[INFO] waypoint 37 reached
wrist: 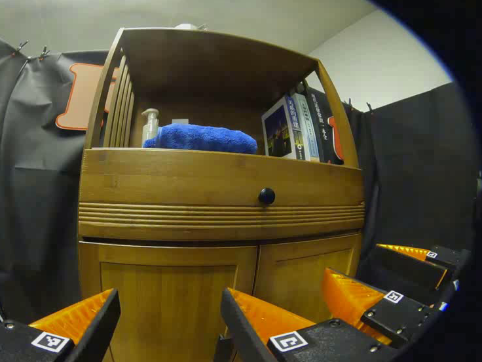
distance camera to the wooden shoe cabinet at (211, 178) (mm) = 288
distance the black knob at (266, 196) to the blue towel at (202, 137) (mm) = 147
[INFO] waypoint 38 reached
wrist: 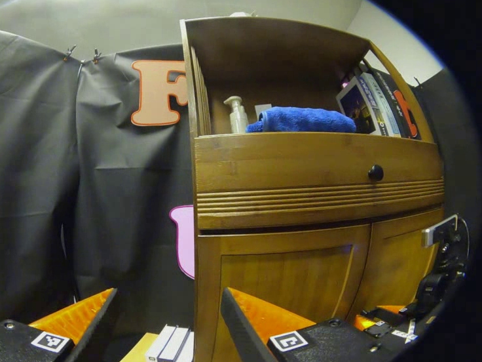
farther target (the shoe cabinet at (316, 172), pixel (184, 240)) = pixel (184, 240)
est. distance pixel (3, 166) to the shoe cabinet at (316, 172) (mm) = 606
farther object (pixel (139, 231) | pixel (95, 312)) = pixel (139, 231)
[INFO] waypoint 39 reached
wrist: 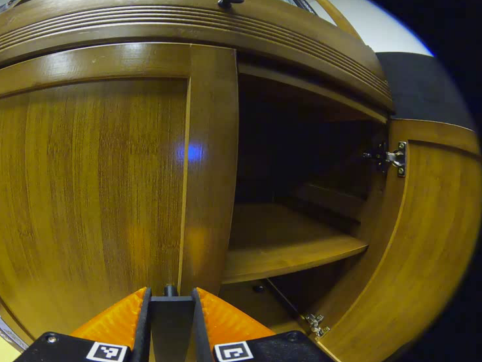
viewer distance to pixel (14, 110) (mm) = 72
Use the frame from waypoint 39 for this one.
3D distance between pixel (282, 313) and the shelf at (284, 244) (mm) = 311
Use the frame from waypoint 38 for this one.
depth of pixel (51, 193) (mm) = 347
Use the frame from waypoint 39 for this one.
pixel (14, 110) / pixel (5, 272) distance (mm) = 175
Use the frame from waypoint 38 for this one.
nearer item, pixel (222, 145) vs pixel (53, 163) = pixel (222, 145)
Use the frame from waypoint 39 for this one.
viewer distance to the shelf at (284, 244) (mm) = 261
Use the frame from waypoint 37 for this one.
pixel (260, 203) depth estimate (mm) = 309
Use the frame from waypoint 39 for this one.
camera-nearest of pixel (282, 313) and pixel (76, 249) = pixel (76, 249)
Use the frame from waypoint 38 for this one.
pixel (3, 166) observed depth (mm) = 227
